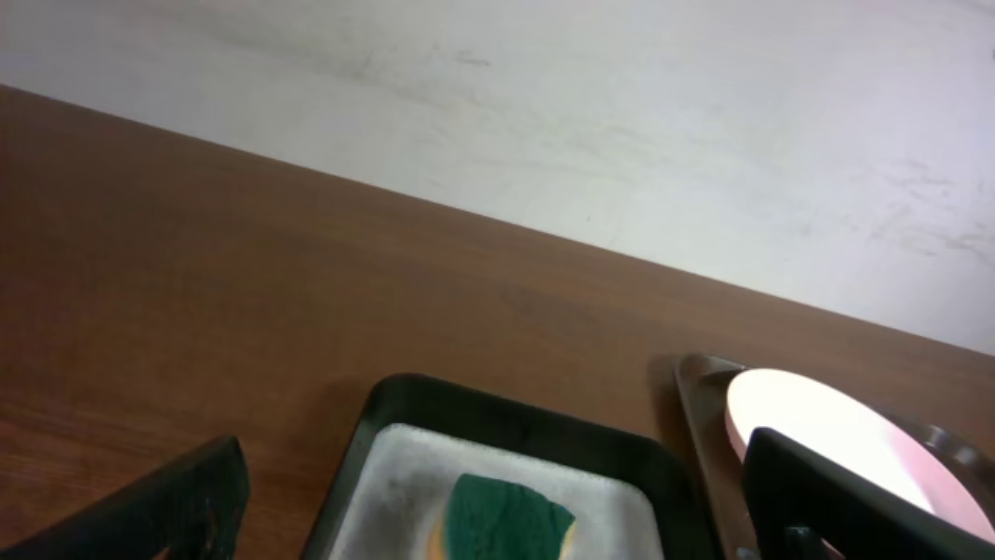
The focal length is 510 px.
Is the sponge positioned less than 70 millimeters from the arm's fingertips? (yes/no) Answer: no
